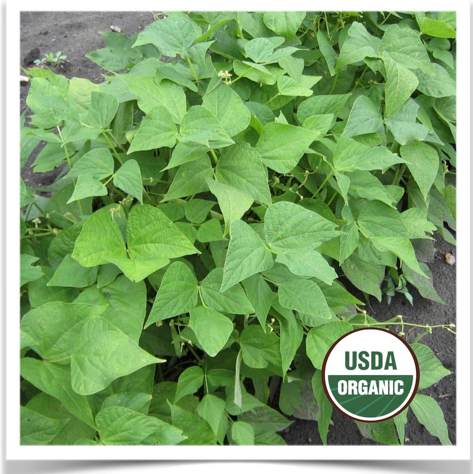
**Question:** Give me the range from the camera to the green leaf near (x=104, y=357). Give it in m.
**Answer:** 0.798 m

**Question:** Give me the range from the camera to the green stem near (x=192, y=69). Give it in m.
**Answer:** 0.948 m

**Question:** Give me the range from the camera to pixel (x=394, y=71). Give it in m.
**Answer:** 1.000 m

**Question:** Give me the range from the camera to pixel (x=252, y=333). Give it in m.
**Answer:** 0.925 m

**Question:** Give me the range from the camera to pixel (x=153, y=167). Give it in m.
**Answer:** 0.962 m

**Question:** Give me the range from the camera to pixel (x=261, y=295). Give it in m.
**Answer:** 0.893 m

